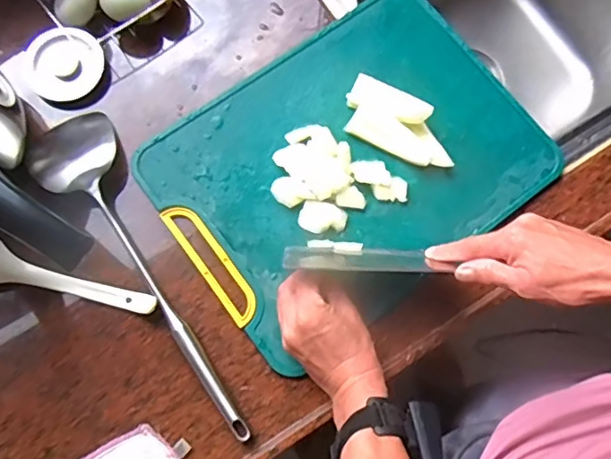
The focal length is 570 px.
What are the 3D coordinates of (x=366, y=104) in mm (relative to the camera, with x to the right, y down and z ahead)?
(67, -137, 624)

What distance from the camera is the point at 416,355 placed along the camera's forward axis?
58.1cm

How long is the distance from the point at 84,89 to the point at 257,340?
334 mm

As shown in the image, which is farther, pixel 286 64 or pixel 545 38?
pixel 545 38

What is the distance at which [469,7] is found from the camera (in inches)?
37.36

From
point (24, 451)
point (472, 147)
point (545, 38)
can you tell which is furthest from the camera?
point (545, 38)

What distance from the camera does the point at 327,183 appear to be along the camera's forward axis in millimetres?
604

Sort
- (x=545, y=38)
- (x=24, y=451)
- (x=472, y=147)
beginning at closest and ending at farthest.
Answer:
(x=24, y=451)
(x=472, y=147)
(x=545, y=38)

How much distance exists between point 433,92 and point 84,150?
0.389m

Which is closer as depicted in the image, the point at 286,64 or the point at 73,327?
the point at 73,327

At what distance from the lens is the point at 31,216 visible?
44.1 cm

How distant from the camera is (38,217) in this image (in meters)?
0.442

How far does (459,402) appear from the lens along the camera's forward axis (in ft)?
4.015

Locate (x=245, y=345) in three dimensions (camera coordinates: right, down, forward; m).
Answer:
(-0.061, 0.117, 0.574)

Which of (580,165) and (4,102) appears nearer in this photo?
(4,102)

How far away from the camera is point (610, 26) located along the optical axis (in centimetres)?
82.8

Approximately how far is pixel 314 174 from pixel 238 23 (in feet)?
0.672

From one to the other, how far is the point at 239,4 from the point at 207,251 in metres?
0.296

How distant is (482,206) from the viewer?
61.8 centimetres

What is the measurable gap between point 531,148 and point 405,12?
0.706ft

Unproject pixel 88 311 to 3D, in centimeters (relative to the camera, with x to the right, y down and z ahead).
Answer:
(-21.9, 8.3, 57.3)

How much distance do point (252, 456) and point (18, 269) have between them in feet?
0.959

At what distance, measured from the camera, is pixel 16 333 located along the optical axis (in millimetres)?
562
